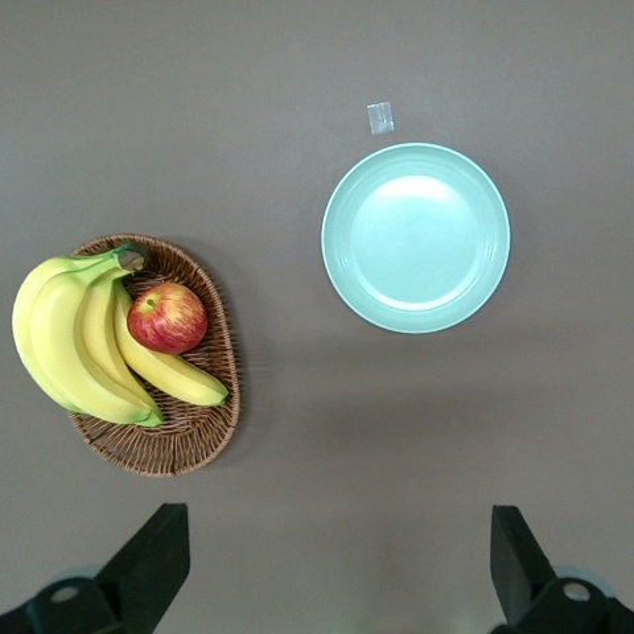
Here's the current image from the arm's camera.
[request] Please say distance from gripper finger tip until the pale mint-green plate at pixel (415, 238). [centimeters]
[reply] Approx. 42.0 cm.
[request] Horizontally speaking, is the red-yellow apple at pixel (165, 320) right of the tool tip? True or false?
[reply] False.
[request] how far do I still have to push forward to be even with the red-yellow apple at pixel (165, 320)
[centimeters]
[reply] Approx. 35.3 cm.
